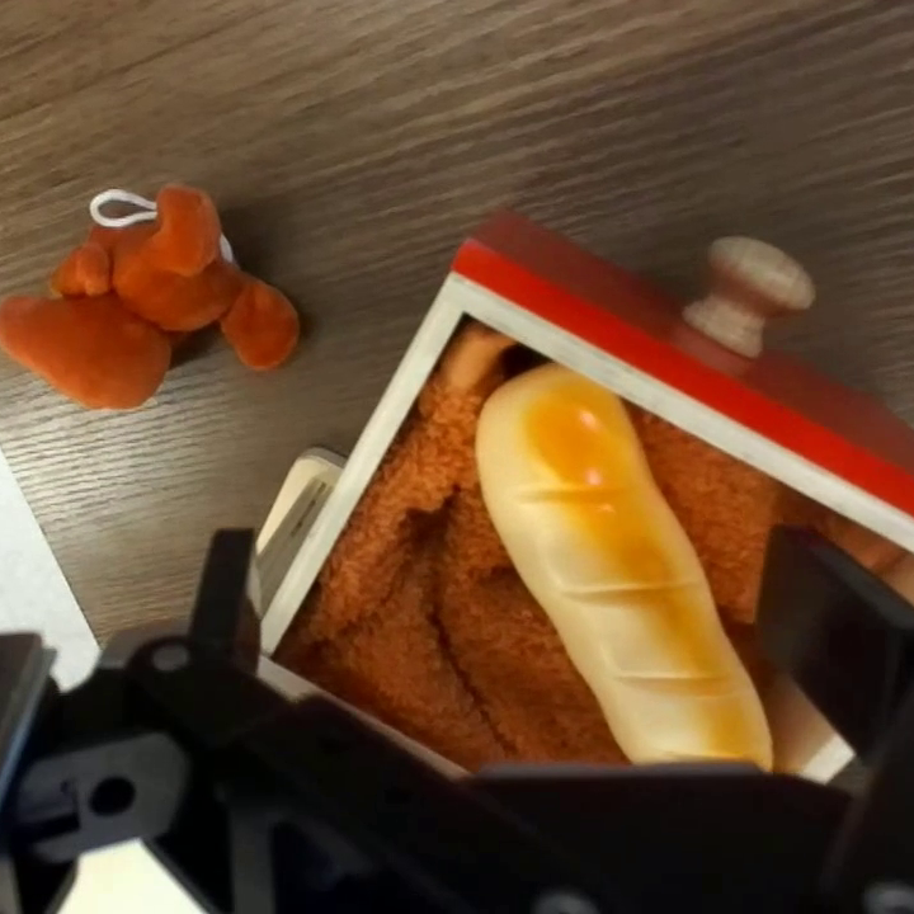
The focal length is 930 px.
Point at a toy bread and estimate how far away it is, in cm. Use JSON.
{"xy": [602, 554], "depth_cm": 17.5}
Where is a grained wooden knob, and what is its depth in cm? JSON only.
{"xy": [759, 287], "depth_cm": 18.5}
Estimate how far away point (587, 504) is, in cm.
17.5
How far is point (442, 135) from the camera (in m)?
0.245
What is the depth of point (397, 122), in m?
0.247
